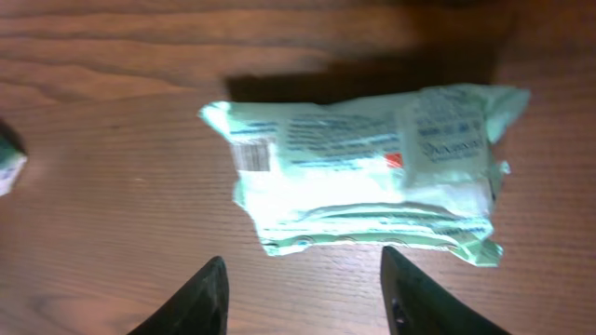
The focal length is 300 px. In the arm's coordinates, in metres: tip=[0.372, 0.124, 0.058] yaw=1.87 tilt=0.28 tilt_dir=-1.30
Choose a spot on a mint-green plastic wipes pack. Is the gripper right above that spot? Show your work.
Mint-green plastic wipes pack: at (369, 170)
Going straight down, the gripper lands at: (315, 225)
Gap right in the picture ≈ 0.019 m
Gap up in the picture ≈ 0.027 m
Picture right, in the arm's axes = (cos(yaw), sin(yaw)) = (cos(1.87), sin(1.87)) = (-0.295, 0.956)
Picture up, in the arm's axes = (-sin(yaw), cos(yaw)) = (-0.956, -0.295)
Move = gap right * picture right + gap up * picture up = 0.019 * (-0.295, 0.956) + 0.027 * (-0.956, -0.295) = (-0.031, 0.010) m
New position = tip + move = (0.372, 0.124) + (-0.031, 0.010) = (0.341, 0.134) m
Distance to move = sqrt((-0.031)^2 + 0.010^2) = 0.033 m
Lined up (within 0.02 m)? 0.033 >= 0.02, so no
